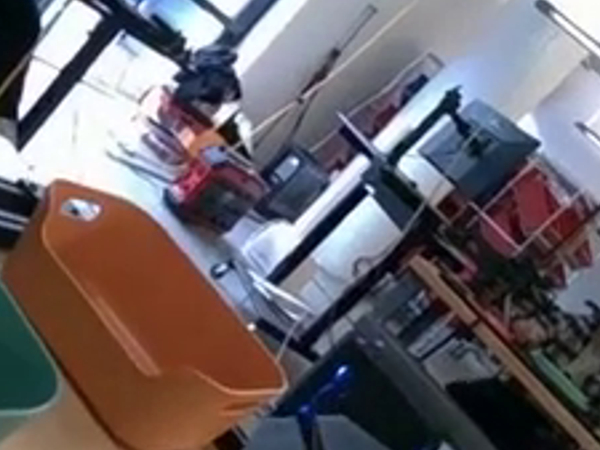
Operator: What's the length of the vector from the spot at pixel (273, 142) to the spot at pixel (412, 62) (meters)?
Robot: 0.95
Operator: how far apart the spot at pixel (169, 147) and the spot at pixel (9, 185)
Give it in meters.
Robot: 4.49
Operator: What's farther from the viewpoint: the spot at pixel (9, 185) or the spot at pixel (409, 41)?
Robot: spot at pixel (409, 41)
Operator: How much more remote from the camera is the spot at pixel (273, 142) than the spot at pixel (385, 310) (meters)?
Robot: 1.66
